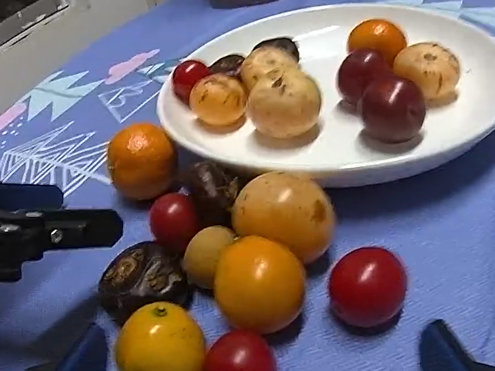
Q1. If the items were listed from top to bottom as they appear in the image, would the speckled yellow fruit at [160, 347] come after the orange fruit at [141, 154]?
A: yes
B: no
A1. A: yes

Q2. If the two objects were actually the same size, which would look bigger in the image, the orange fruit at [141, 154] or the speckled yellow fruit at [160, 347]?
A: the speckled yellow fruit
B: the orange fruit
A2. A: the speckled yellow fruit

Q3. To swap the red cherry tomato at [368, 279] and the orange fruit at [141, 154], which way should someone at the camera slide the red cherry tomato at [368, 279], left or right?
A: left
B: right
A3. A: left

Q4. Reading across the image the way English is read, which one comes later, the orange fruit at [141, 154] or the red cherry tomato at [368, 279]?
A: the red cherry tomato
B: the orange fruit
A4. A: the red cherry tomato

